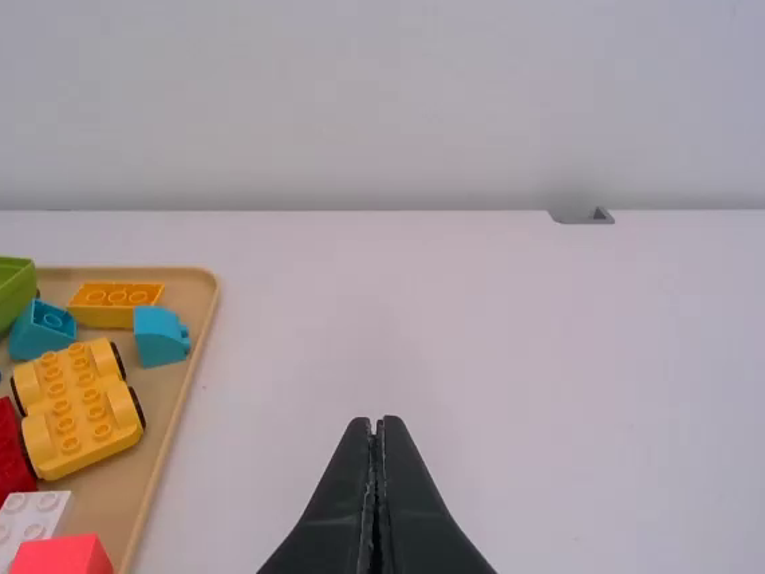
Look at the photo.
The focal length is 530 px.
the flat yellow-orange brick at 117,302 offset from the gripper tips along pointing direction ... 26.5 cm.
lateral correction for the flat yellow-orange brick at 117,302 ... Left.
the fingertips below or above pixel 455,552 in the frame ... Above.
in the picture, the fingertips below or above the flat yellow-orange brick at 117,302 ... Below.
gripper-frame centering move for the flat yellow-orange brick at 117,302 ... Left by 18.9 cm / down by 12.9 cm.
